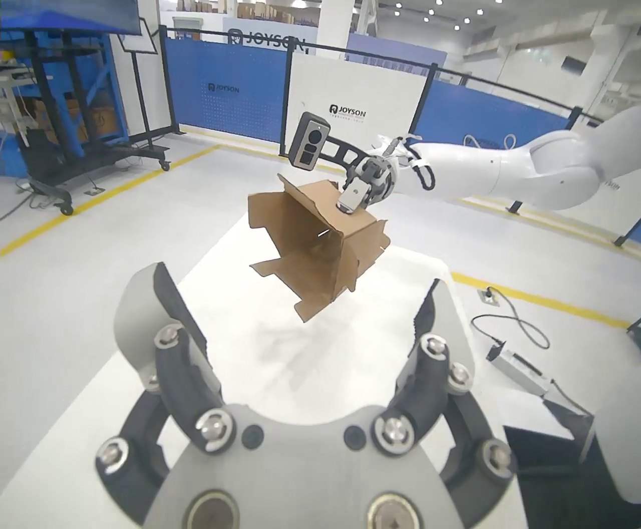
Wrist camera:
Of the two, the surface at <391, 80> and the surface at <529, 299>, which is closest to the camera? The surface at <529, 299>.
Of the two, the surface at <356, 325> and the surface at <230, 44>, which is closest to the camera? The surface at <356, 325>.
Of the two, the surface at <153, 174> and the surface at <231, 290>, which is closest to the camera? The surface at <231, 290>.
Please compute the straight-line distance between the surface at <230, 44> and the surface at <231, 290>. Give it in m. 3.23 meters.
